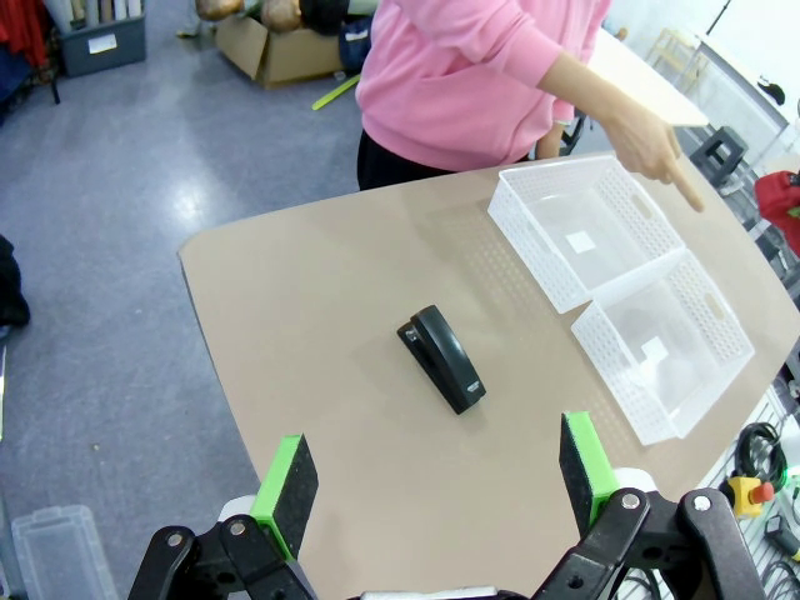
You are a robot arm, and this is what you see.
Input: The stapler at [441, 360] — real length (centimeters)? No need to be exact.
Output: About 11 cm, I think.
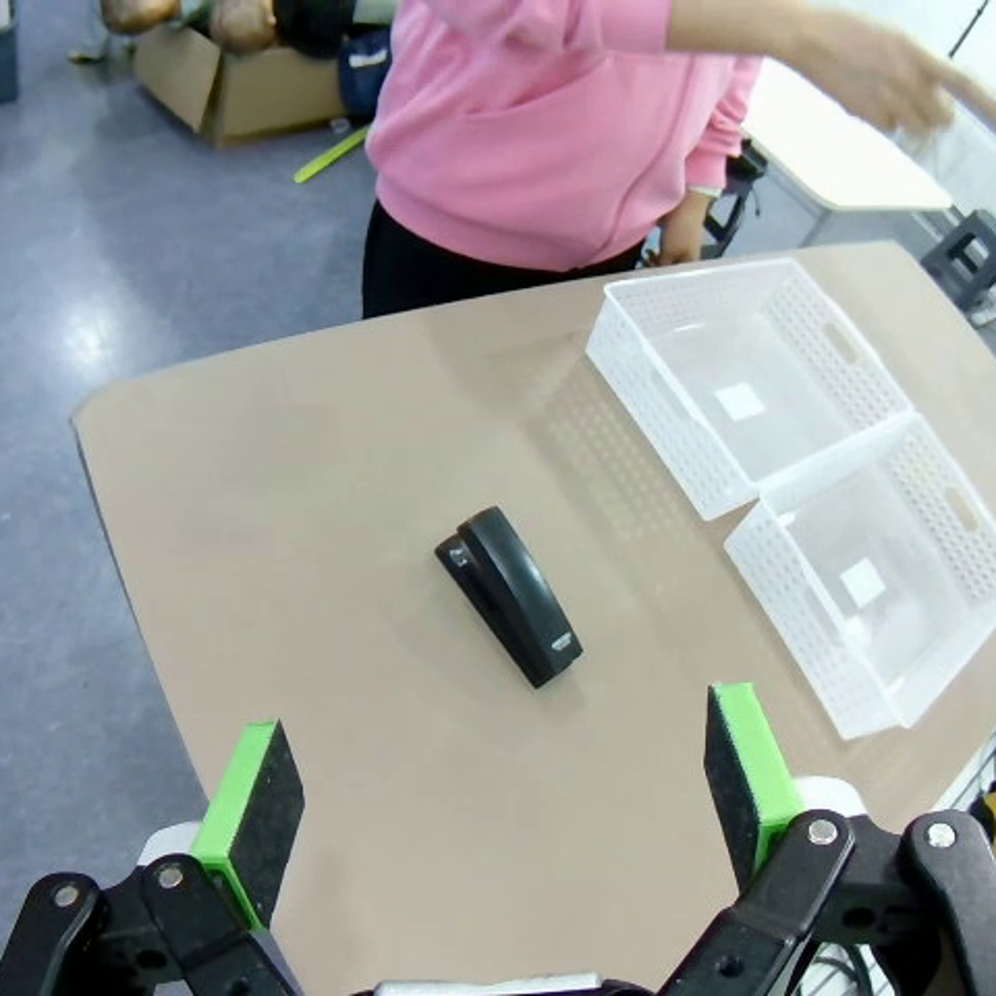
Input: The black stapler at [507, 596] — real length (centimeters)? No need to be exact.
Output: About 11 cm, I think.
